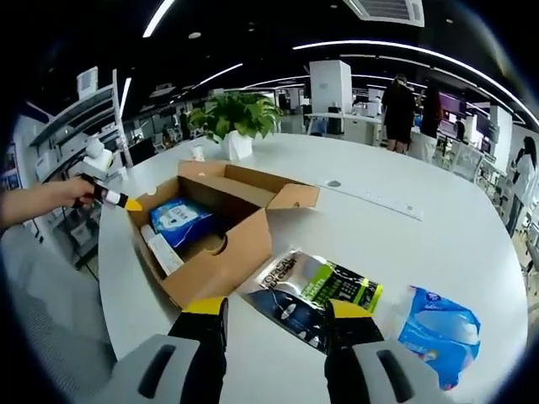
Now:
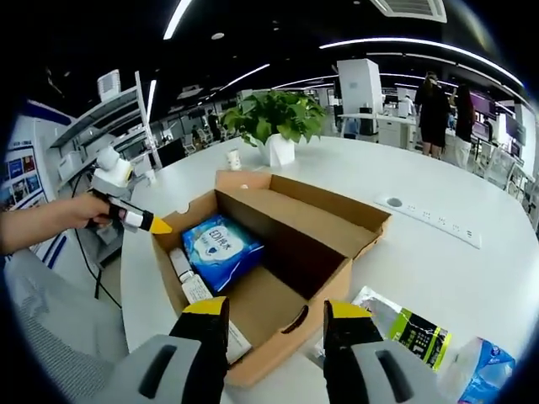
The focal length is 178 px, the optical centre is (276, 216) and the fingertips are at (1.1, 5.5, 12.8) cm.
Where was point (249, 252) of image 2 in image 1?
[200, 218]
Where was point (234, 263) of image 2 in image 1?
[188, 226]
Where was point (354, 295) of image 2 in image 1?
[283, 249]
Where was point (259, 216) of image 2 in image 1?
[208, 190]
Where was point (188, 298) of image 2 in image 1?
[153, 251]
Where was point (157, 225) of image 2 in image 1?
[131, 204]
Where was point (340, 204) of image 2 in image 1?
[268, 180]
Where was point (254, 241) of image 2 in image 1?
[206, 211]
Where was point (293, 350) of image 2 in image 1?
[228, 288]
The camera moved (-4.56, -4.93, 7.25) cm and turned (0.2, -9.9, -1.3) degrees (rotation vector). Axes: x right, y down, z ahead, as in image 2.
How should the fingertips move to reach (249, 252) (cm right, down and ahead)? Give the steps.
Same point in image 1: (200, 218)
Lens distortion: small
With the camera's turn undone = (200, 218) rotated by (-0.2, 9.9, 1.3) degrees = (234, 217)
Disparity in y = 217 − 252 = -35 px
Pixels from centre = 217 − 216 = 1 px
Depth = (focal length × move down − pixels from centre × move ahead) ÷ disparity = (178 × (-4.93) − 1 × 7.25) ÷ (-35) = (-877.54 − 7.25) ÷ (-35) = -884.79 ÷ (-35) = 25.3 cm
Right of the camera = (x − centre x) × depth ÷ focal length = (249 − 276) × 25.3 ÷ 178 = -3.8 cm
Down from the camera = (y − centre y) × depth ÷ focal length = (252 − 216) × 25.3 ÷ 178 = 5.1 cm
From the fingertips = (right, down, depth) − fingertips = (-3.8, 5.1, 25.3) − (1.1, 5.5, 12.8) = (-4.9, -0.4, 12.5) cm
Between the fingers? no
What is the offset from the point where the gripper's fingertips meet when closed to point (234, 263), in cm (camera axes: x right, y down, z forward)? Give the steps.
Same point in image 1: (188, 226)
Lens distortion: small
With the camera's turn undone = (188, 226) rotated by (-0.2, 9.9, 1.3) degrees = (223, 224)
Disparity in y = 224 − 263 = -39 px
Pixels from centre = 224 − 216 = 8 px
Depth = (focal length × move down − pixels from centre × move ahead) ÷ disparity = (178 × (-4.93) − 8 × 7.25) ÷ (-39) = (-877.54 − 58) ÷ (-39) = -935.54 ÷ (-39) = 24.0 cm
Right of the camera ≈ -5.9 cm
Down from the camera ≈ 6.5 cm
From the fingertips = (right, down, depth) − fingertips = (-5.9, 6.5, 24.0) − (1.1, 5.5, 12.8) = (-7.0, 1.0, 11.2) cm
Between the fingers? no
